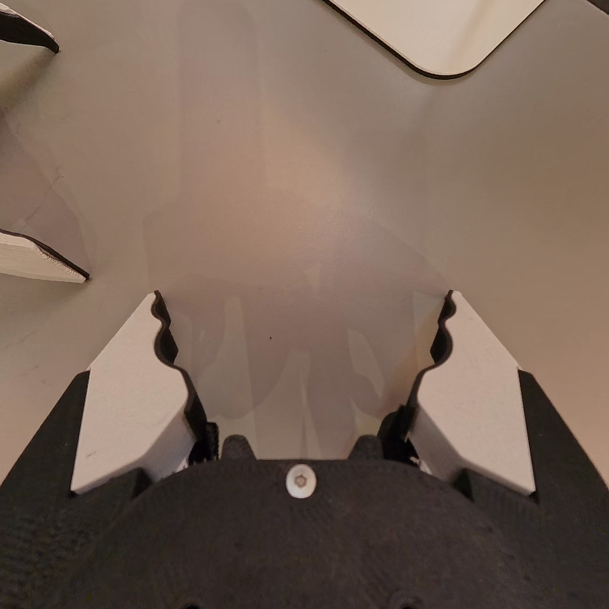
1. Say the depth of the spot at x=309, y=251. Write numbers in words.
One hundred forty-six millimetres.
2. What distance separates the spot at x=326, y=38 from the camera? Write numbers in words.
One hundred sixty-eight millimetres.
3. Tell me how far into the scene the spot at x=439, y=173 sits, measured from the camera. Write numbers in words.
One hundred fifty-one millimetres.
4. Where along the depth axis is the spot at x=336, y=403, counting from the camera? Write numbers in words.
One hundred thirty-three millimetres.
